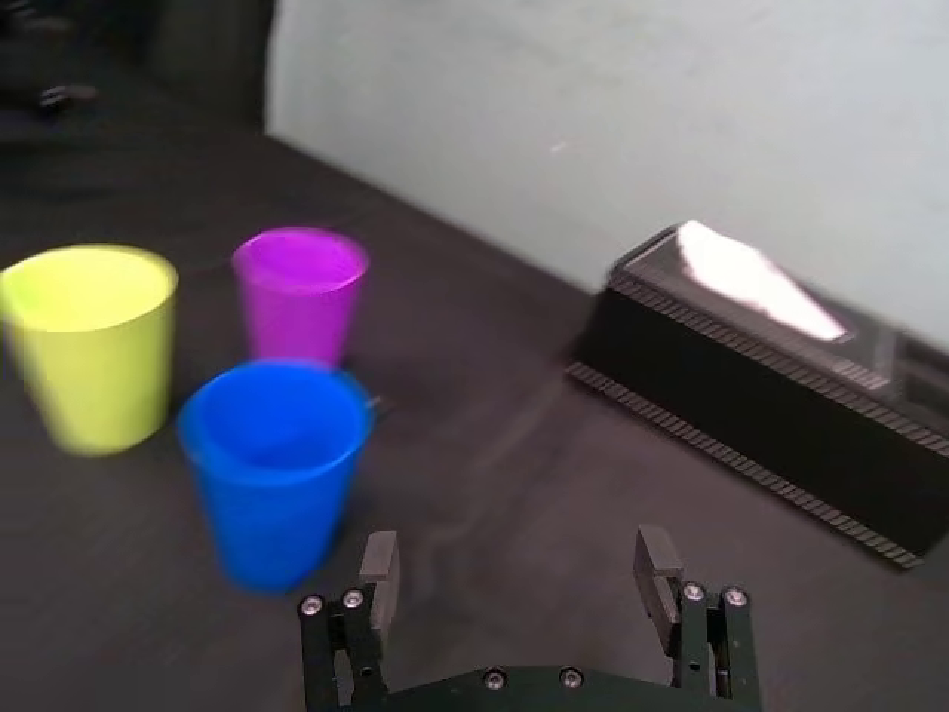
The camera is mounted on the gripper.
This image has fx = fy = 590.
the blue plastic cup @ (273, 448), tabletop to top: 3.2 in.
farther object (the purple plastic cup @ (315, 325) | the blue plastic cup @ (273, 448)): The purple plastic cup.
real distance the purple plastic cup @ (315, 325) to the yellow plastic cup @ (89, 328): 4.0 in.
